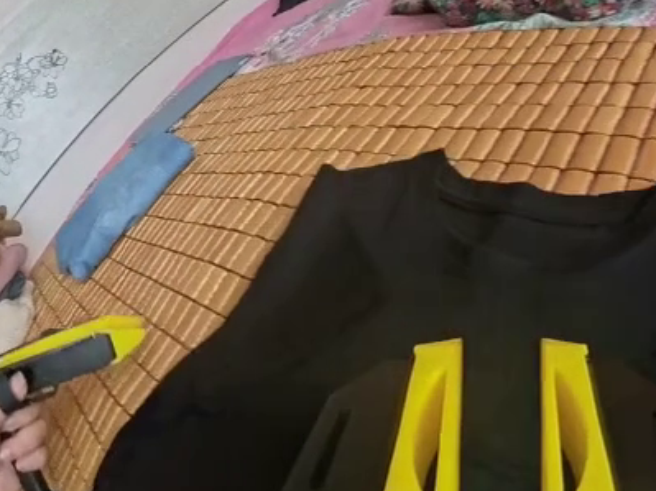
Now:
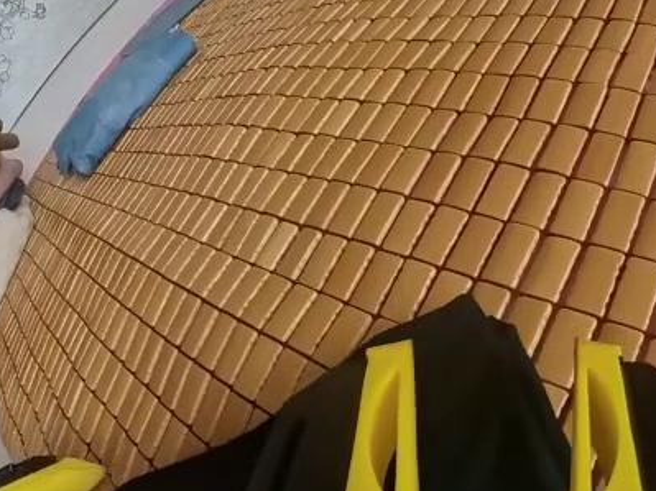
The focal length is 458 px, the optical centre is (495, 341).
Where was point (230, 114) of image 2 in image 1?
[213, 250]
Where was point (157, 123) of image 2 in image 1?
[149, 239]
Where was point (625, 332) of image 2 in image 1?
out of view
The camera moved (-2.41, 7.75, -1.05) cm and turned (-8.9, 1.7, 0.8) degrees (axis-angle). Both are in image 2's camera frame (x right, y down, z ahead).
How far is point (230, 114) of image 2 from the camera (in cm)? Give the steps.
Match in image 1: (213, 250)
Lens distortion: too large to triangulate
Depth by eye ≈ 37.1 cm
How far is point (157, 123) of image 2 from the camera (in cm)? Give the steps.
Match in image 1: (149, 239)
Lens distortion: too large to triangulate
Depth by eye ≈ 43.7 cm
